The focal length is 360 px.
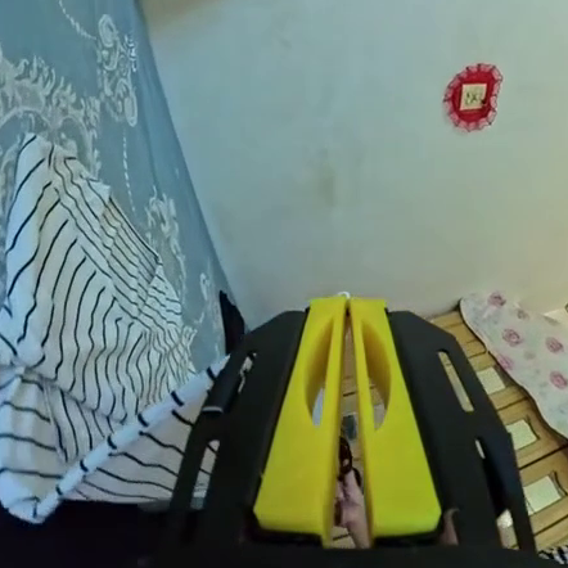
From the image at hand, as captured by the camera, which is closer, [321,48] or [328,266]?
[321,48]

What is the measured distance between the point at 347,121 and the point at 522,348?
172.9 cm

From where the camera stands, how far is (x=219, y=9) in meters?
0.821

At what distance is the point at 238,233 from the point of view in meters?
1.428

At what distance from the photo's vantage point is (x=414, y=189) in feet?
4.584

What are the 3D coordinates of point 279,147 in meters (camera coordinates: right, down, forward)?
(-0.025, -0.464, 1.182)

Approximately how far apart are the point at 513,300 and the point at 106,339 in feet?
8.548

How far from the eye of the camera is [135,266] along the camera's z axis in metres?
0.569

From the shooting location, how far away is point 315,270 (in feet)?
5.473

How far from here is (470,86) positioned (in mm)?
1077

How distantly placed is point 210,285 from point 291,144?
544 mm

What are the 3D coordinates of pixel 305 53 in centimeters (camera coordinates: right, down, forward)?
(3.9, -69.0, 95.6)

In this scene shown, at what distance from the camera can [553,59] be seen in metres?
0.982

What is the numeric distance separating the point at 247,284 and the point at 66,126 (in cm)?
126.5

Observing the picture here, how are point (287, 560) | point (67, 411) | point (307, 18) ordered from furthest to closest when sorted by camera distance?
point (307, 18), point (67, 411), point (287, 560)

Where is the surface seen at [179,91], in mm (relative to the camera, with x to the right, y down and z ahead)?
(-325, -565, 975)

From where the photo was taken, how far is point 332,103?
42.90 inches

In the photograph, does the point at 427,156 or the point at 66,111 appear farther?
the point at 427,156

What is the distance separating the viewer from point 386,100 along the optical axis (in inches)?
43.38

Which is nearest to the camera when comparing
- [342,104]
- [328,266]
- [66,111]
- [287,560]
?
[287,560]

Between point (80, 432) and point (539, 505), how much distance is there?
2.118m

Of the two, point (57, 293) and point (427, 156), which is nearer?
point (57, 293)

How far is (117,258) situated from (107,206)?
0.261 ft
